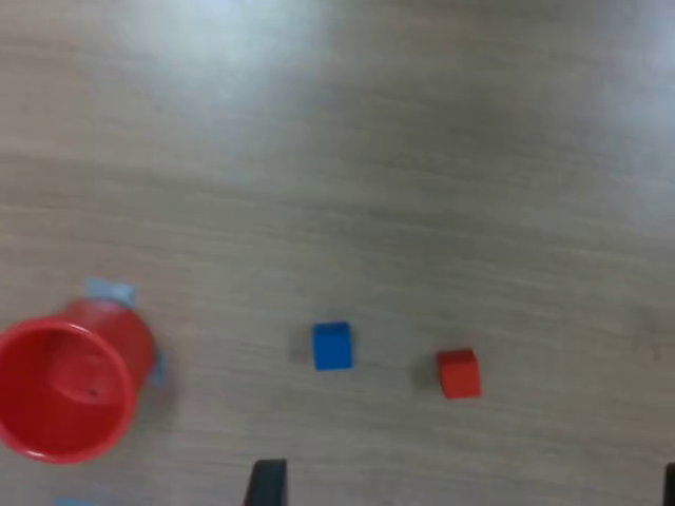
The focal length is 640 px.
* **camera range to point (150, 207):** 0.443 m.
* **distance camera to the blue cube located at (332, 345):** 0.435 m.
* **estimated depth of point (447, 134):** 0.432 m.
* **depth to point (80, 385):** 0.462 m.
